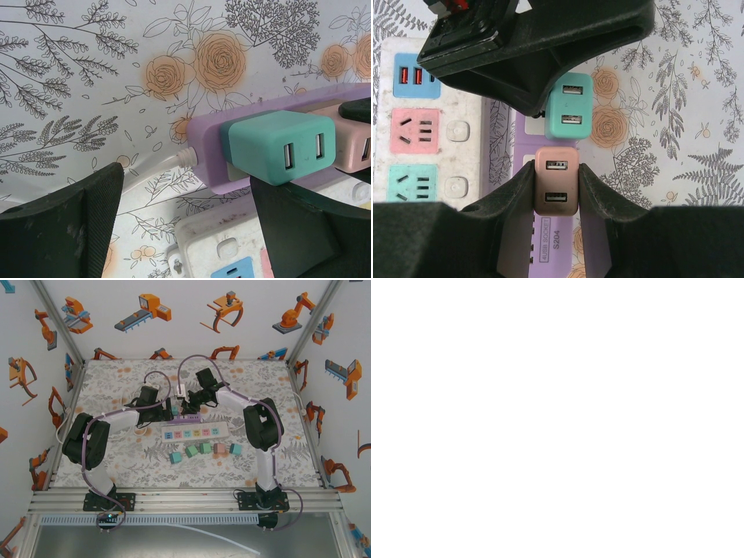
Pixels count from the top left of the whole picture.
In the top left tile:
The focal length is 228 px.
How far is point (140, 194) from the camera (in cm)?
16.6
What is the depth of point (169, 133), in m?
0.163
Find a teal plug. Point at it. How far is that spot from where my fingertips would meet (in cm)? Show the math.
Where the fingertips would meet: pixel (185, 168), depth ≈ 14.9 cm
Teal plug: pixel (278, 146), depth ≈ 9.8 cm
Forward = object depth - fingertip depth = 9.8 - 14.9 = -5.1 cm
Right of the fingertips ≈ 4.0 cm
Down from the fingertips ≈ -1.6 cm
Straight-line distance = √(forward² + right² + down²) = √((-5.1)² + 4.0² + (-1.6)²) = 6.7 cm
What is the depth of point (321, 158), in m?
0.107
